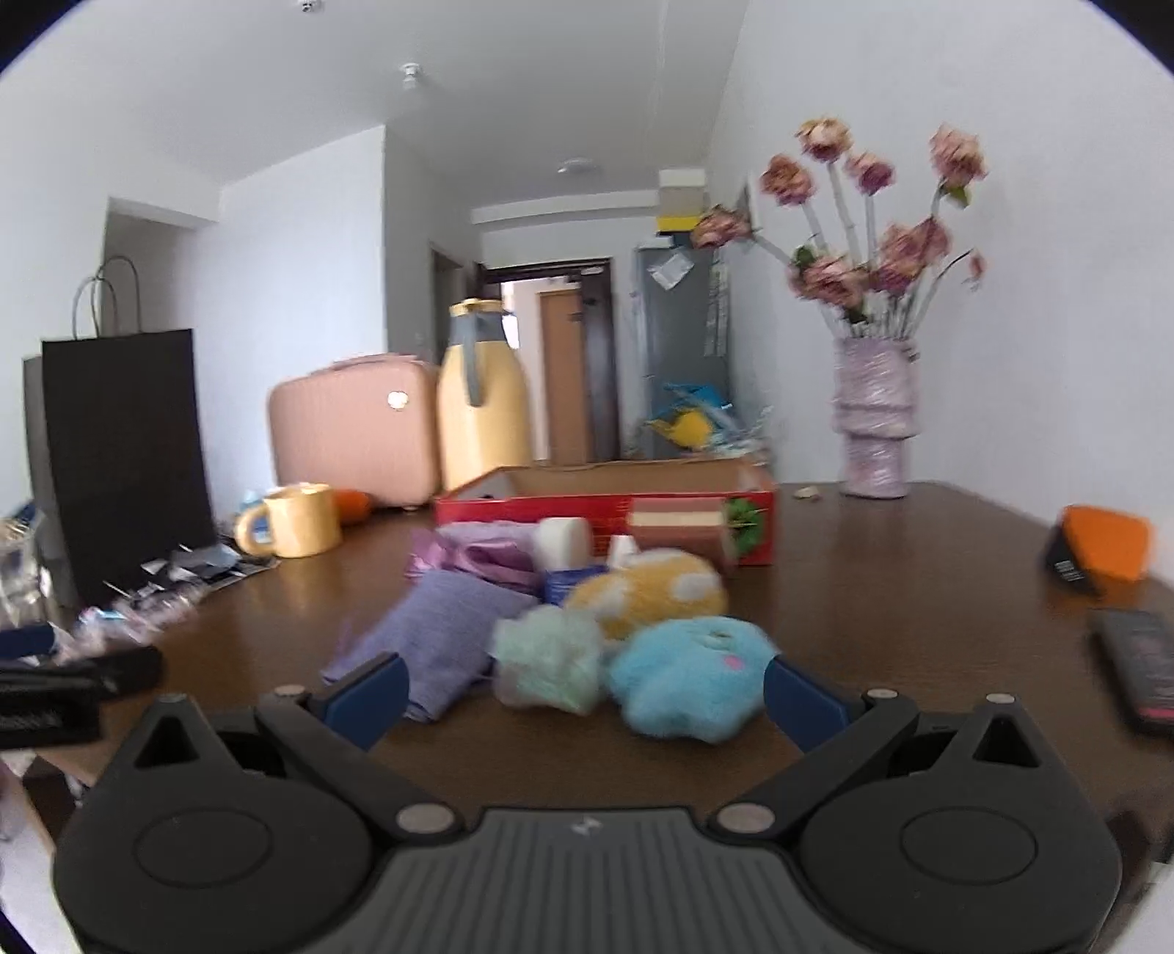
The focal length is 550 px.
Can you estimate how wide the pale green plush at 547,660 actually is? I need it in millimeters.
About 61 millimeters
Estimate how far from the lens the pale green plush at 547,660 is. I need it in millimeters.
About 282 millimeters
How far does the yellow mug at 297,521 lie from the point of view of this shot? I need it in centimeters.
About 61.8 centimeters
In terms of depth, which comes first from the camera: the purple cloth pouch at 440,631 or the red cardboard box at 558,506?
The purple cloth pouch
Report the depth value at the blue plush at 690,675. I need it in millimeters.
About 261 millimeters
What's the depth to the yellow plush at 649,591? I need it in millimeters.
About 333 millimeters
